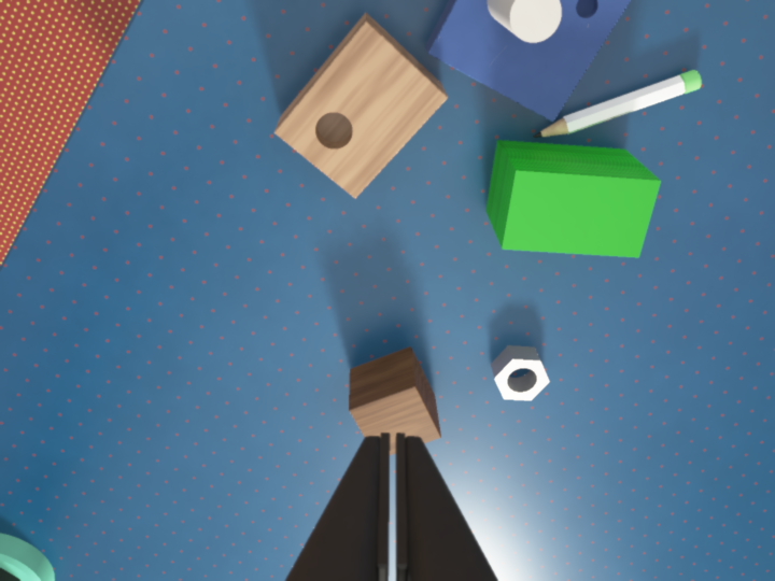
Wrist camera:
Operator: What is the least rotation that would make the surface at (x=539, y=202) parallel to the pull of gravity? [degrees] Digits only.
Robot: 90
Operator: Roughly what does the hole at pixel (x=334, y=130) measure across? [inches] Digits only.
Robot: 0.8
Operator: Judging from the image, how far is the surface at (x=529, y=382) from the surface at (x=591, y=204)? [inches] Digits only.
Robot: 6.0
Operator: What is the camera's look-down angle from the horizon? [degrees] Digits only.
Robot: 61
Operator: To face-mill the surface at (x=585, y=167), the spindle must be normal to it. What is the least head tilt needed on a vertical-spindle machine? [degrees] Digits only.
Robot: 90
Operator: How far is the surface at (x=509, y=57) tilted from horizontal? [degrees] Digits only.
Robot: 0
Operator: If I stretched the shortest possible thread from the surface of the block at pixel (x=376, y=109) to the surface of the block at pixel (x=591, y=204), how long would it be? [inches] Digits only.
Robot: 1.8
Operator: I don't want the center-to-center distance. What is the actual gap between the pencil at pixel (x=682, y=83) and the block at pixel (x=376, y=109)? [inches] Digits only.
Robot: 2.3
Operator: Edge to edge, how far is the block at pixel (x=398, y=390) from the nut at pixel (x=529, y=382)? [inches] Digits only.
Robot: 1.7
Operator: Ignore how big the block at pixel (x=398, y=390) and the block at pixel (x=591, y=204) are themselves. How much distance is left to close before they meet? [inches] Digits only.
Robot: 4.2
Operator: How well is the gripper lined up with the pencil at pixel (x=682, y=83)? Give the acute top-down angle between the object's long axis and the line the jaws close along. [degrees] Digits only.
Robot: 20
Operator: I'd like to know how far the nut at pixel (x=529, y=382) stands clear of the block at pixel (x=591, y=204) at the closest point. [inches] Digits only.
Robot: 3.7
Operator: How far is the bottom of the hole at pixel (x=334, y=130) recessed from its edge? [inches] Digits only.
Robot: 0.5
